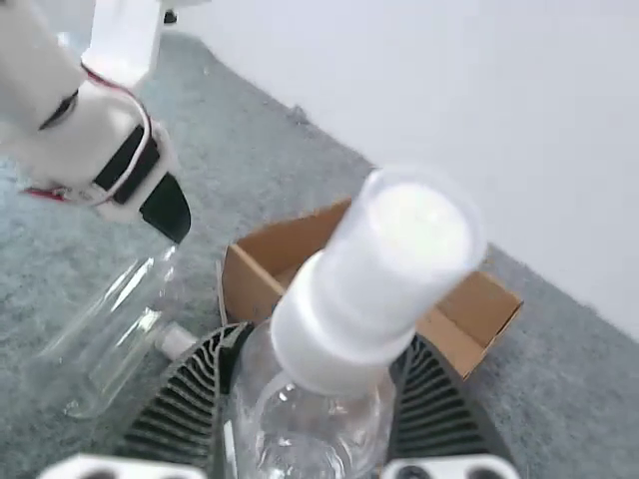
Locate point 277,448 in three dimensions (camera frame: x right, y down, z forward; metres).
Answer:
(-0.012, 0.049, 0.106)

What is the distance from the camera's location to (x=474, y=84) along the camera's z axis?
0.463 metres

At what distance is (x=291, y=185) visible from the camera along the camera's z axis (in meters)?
0.469

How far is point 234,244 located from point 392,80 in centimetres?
32.7

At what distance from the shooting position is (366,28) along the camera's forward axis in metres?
0.518

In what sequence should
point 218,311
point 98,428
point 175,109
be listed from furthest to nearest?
1. point 175,109
2. point 218,311
3. point 98,428

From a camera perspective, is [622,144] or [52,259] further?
[622,144]

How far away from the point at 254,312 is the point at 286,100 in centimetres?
41.7

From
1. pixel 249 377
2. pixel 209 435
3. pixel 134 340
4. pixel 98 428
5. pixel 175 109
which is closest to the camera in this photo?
pixel 209 435

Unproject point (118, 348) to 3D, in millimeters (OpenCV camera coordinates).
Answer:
(-125, 64, 268)

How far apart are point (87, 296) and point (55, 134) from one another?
14.5 centimetres

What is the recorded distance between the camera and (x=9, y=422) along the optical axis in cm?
21.9

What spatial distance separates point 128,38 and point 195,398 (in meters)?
0.178

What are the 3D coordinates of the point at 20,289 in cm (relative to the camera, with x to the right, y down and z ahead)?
(-19.1, 3.1, 27.9)

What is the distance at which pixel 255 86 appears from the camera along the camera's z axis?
649 millimetres

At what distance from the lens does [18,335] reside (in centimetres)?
25.5

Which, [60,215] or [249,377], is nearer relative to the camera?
[249,377]

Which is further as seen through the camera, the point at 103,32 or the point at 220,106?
the point at 220,106

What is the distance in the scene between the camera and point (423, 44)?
482mm

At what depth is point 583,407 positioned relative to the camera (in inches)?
13.62

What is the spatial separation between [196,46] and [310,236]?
0.482 meters

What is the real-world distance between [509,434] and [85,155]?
0.993 ft

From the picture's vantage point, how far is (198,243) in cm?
35.8
